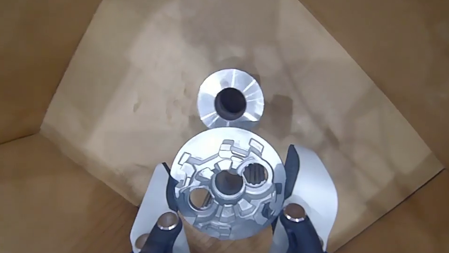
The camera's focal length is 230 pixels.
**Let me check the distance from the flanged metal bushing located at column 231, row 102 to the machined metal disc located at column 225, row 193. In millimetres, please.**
Roughly 58 millimetres.

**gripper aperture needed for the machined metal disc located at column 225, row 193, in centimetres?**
Roughly 5.2 centimetres.

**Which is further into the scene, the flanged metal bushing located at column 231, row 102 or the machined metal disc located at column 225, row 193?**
The flanged metal bushing.

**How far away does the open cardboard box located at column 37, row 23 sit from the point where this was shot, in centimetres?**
Roughly 12.8 centimetres.

